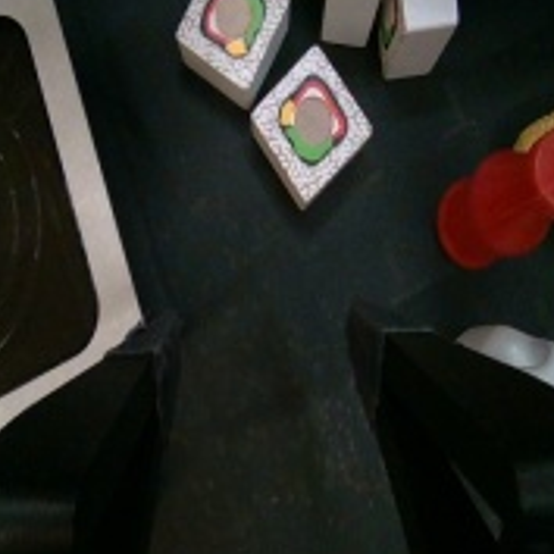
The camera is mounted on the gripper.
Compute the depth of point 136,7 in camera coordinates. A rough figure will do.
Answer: 24 centimetres
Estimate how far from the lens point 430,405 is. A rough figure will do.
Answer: 10 centimetres
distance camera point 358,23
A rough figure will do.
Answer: 22 centimetres
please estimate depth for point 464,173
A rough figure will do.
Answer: 23 centimetres
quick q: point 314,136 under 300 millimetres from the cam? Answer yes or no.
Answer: Yes
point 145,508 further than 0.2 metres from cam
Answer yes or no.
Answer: No
